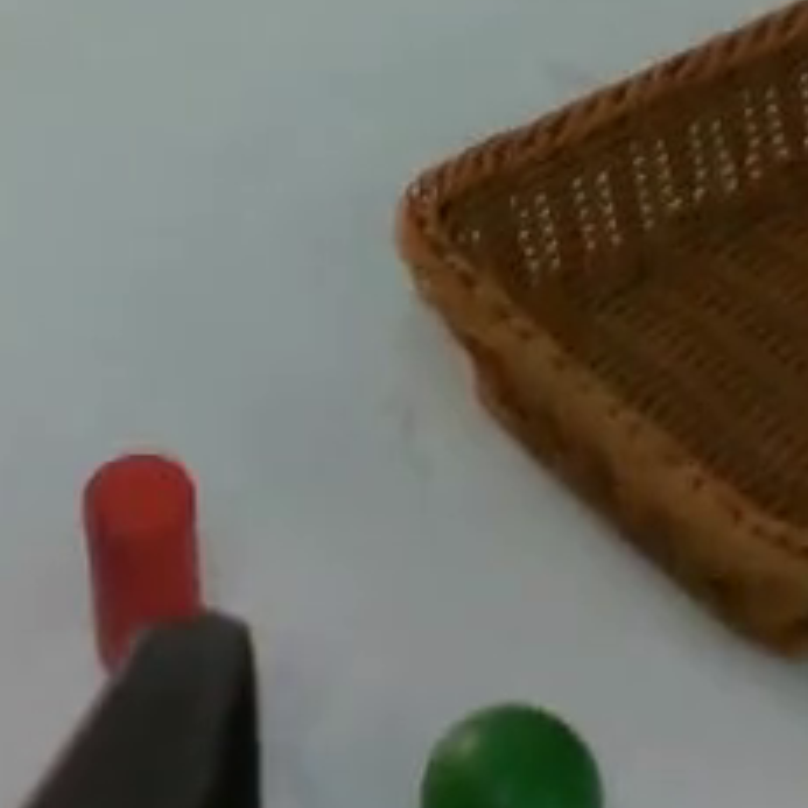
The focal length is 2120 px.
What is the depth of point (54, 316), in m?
0.688
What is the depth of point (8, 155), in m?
0.753
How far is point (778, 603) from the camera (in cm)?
56.0
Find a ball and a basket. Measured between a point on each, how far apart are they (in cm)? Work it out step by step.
Ball: pixel (512, 781), depth ≈ 50.2 cm
Basket: pixel (722, 285), depth ≈ 69.1 cm
Difference in the image plane ≈ 13.6 cm
Depth difference = 69.1 - 50.2 = 18.9 cm
Distance = √(difference in the image plane² + depth difference²) = √(13.6² + 18.9²) = 23.3 cm
